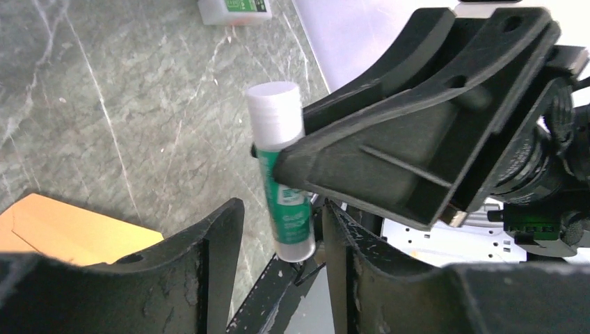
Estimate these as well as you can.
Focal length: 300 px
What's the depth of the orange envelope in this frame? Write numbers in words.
Twenty-seven centimetres

